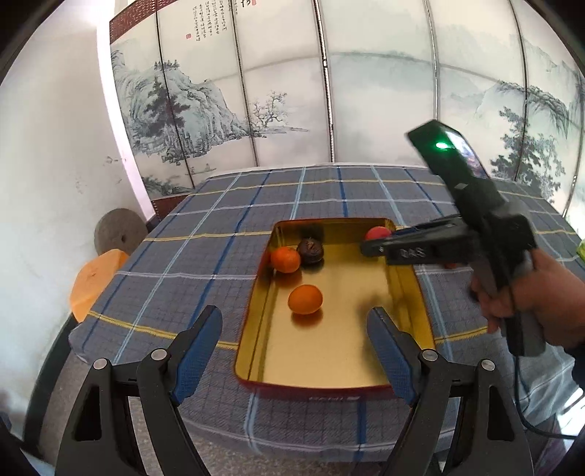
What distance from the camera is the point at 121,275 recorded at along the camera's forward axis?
0.351 m

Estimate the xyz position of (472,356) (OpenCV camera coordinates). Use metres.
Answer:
(0.200, 0.121, 0.170)

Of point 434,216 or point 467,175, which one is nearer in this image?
point 467,175

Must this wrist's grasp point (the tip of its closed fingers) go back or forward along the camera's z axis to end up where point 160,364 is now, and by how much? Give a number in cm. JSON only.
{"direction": "back", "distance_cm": 7.0}

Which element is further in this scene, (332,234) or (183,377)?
(332,234)

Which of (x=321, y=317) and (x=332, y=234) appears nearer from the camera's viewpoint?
(x=321, y=317)

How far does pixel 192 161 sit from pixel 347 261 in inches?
52.68

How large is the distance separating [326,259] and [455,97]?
0.985m

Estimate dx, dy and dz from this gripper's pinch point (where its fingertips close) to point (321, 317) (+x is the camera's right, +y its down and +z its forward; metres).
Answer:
(0.033, 0.046, 0.122)

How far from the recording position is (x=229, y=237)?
401mm

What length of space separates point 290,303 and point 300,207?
0.847 ft

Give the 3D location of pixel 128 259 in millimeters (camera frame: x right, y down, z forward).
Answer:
(-356, 25, 389)

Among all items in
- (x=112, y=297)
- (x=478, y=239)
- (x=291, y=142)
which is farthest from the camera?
(x=291, y=142)

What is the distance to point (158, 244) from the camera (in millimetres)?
416

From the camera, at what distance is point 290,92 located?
0.862 metres

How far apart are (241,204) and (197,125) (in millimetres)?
994

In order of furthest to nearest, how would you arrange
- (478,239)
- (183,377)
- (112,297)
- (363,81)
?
(363,81) → (112,297) → (478,239) → (183,377)

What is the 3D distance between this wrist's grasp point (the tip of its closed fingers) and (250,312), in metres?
0.100

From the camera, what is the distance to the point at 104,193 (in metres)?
1.140

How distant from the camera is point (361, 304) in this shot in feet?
0.847

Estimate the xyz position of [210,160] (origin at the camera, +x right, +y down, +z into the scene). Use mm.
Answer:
(-519, -543, 1263)

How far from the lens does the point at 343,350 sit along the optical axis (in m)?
0.215

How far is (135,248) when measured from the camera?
1351mm

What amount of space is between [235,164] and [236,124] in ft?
0.826

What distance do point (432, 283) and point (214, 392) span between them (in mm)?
299

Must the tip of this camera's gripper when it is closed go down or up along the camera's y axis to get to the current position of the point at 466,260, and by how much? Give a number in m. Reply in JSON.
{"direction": "up", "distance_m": 0.027}

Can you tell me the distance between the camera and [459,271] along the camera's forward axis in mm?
268
